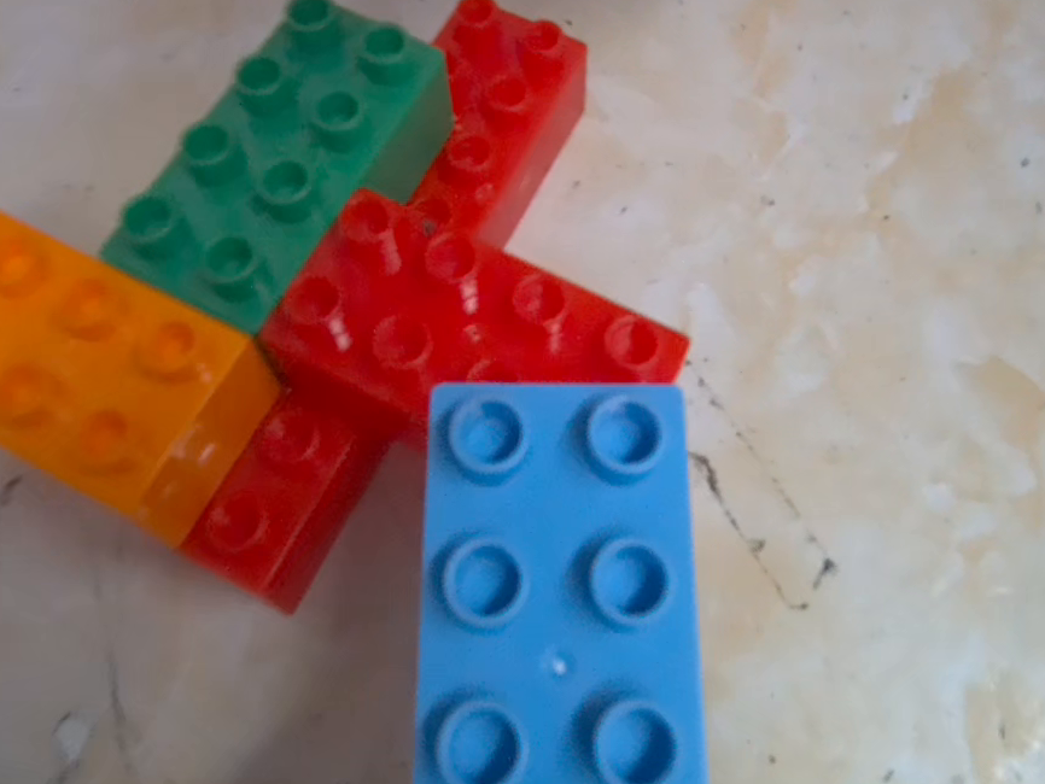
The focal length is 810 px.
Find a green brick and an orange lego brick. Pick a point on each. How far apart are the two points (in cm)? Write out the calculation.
Green brick: pixel (330, 122), depth: about 14.3 cm
Orange lego brick: pixel (24, 338), depth: about 12.7 cm
Difference across the image: about 5.7 cm
Depth difference = 14.3 - 12.7 = 1.6 cm
Straight-line distance = sqrt(difference across the image^2 + depth difference^2) = sqrt(5.7^2 + 1.6^2) = 5.9 cm
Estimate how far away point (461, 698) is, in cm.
8.6
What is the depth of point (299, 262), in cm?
13.3
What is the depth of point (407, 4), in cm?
20.7
